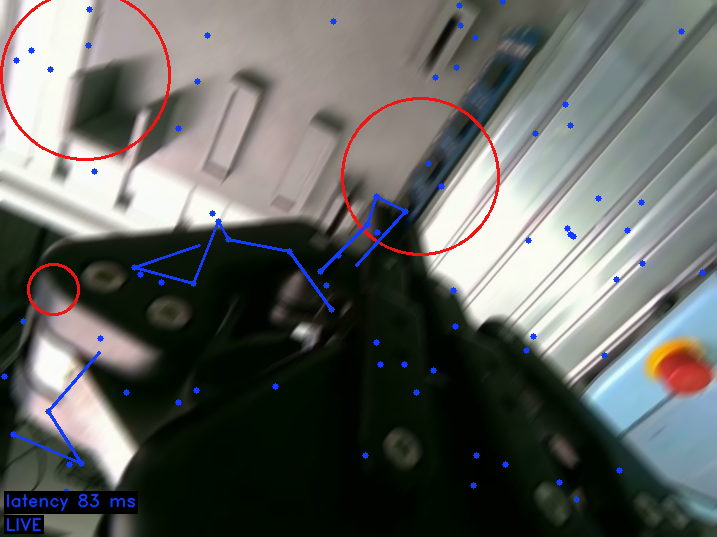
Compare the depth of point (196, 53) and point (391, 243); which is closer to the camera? point (391, 243)
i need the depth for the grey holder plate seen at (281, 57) 0.232 metres
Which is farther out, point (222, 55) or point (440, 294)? point (222, 55)
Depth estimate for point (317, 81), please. 0.238 metres
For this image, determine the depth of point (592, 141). 0.259 metres
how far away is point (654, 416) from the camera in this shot 0.333 metres
